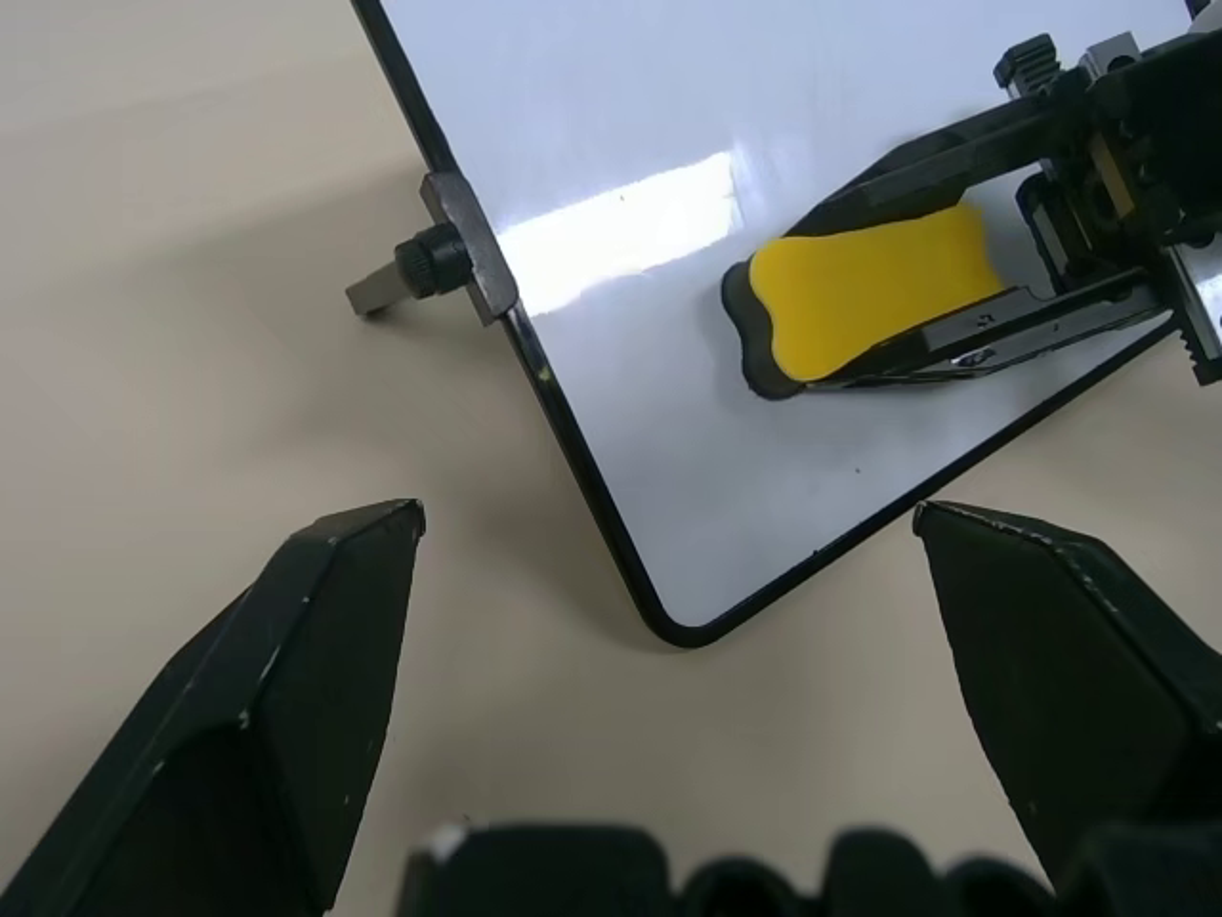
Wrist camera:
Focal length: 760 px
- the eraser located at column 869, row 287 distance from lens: 170 millimetres
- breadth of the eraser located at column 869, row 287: 27 millimetres
